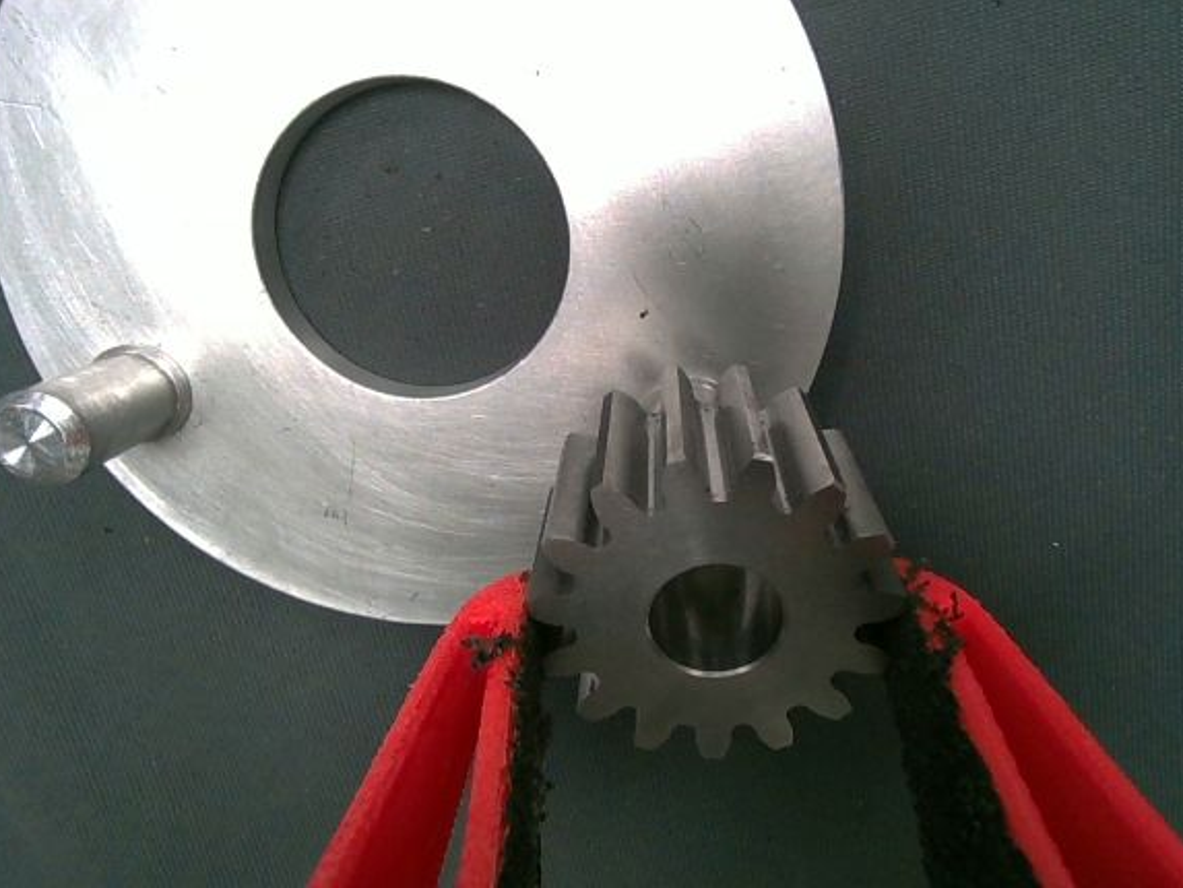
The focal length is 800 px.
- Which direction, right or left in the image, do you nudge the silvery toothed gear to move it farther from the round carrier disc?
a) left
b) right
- b
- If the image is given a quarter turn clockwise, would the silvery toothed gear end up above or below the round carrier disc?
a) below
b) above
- a
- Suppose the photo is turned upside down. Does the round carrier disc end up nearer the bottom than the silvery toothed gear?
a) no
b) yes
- b
